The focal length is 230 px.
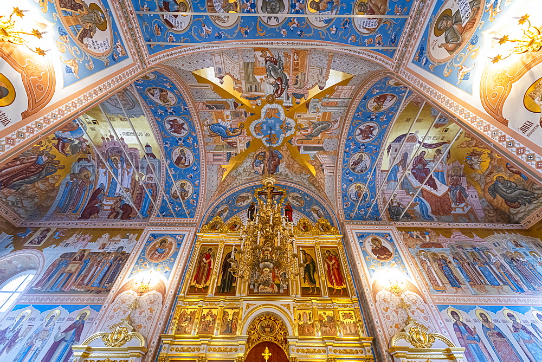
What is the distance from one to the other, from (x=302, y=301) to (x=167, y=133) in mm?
8251

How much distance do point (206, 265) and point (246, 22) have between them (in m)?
8.39

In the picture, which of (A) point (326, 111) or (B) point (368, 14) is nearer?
(B) point (368, 14)

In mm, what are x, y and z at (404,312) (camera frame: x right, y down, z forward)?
(4230, 4179, 7223)

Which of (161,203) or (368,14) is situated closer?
(368,14)

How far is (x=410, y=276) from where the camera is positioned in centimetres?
815

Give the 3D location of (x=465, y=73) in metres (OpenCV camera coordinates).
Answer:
(3.74, -2.06, 4.39)

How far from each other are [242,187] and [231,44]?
6.30 metres

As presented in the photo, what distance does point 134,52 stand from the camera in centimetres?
552

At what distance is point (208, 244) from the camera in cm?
973

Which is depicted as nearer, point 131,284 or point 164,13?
point 164,13

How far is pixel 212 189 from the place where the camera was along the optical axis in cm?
1054

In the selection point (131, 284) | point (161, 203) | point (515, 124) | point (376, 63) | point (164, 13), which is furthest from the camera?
point (161, 203)

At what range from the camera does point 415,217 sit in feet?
34.1

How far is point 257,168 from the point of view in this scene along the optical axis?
10883 mm

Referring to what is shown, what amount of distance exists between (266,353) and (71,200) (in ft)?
34.4

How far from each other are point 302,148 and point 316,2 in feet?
17.5

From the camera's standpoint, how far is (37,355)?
22.1 feet

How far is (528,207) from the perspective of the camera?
31.8ft

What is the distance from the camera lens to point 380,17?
516 cm

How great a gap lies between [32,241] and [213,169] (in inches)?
310

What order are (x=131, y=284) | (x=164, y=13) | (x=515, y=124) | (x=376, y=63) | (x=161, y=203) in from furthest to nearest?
1. (x=161, y=203)
2. (x=131, y=284)
3. (x=376, y=63)
4. (x=164, y=13)
5. (x=515, y=124)

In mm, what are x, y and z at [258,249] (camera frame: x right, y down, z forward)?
(-310, 1741, 5793)
